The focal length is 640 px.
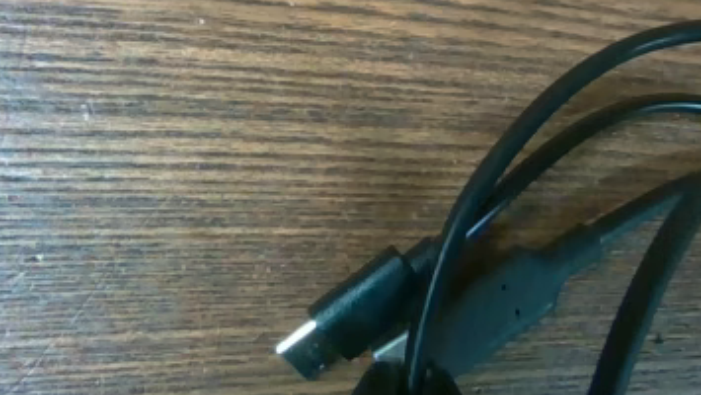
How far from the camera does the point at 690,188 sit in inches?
4.40

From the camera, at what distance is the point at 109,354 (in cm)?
9.4

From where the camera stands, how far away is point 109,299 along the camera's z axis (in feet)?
0.311

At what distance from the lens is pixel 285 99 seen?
10.1 cm

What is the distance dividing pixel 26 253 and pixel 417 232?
57mm

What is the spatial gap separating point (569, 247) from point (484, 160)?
0.070 ft

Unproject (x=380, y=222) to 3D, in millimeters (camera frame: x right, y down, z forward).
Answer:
(5, 4, 103)

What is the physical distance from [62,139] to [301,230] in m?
0.036

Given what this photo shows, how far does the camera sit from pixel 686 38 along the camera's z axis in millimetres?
114

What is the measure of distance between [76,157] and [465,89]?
0.200 feet

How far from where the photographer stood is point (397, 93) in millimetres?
105

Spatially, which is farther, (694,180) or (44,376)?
(694,180)

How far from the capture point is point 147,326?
9.6 cm

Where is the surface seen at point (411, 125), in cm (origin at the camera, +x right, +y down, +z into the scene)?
(1.0, -1.2, 10.5)

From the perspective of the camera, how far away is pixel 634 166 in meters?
0.113

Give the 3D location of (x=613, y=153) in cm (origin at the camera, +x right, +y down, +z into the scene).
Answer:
(4.8, -0.8, 11.2)

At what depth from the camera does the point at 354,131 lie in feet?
0.339

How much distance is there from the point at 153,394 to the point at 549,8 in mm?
90
